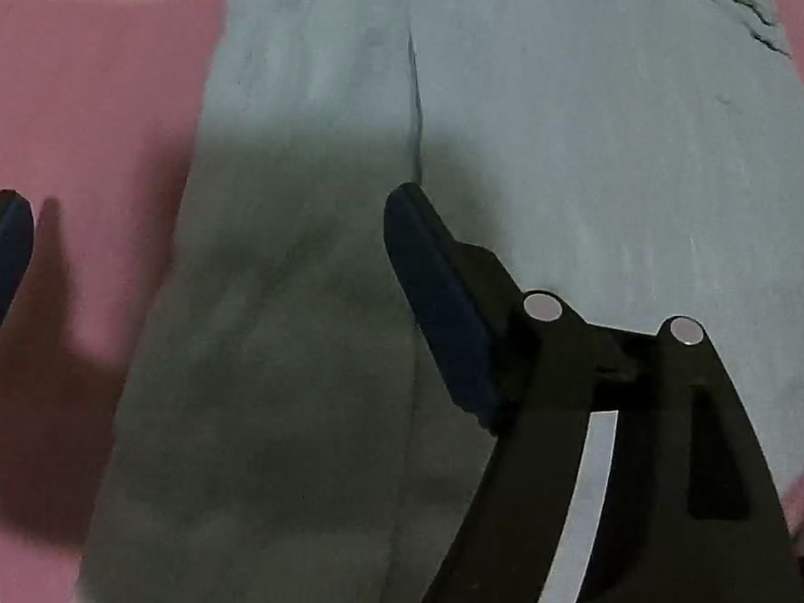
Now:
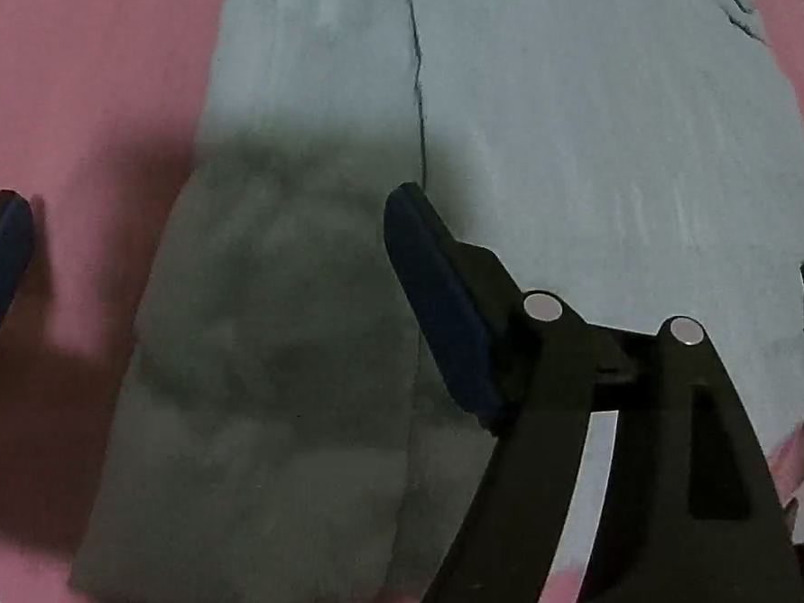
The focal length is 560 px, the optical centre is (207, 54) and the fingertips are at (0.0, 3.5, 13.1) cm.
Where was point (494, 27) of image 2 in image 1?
[503, 78]
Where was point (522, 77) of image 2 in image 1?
[532, 129]
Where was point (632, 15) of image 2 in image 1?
[650, 47]
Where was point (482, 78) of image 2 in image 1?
[488, 133]
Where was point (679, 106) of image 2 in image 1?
[698, 140]
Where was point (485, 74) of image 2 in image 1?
[492, 129]
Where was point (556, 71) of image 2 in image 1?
[568, 120]
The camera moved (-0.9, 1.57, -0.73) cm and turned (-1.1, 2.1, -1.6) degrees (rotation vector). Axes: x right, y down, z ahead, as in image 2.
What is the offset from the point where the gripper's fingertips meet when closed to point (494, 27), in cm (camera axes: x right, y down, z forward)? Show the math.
Match in image 1: (503, 78)
Lens distortion: too large to triangulate
Estimated depth ≈ 16.3 cm
Right of the camera ≈ 9.3 cm
Down from the camera ≈ -0.9 cm
From the fingertips = (right, down, depth) − fingertips = (9.3, -0.9, 16.3) − (0.0, 3.5, 13.1) = (9.3, -4.4, 3.2) cm
Between the fingers? no
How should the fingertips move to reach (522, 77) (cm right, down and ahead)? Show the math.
Match in image 1: (532, 129)
Lens distortion: too large to triangulate
Estimated depth ≈ 15.4 cm
Right of the camera ≈ 9.8 cm
Down from the camera ≈ 0.7 cm
From the fingertips = (right, down, depth) − fingertips = (9.8, 0.7, 15.4) − (0.0, 3.5, 13.1) = (9.8, -2.8, 2.3) cm
Between the fingers? no
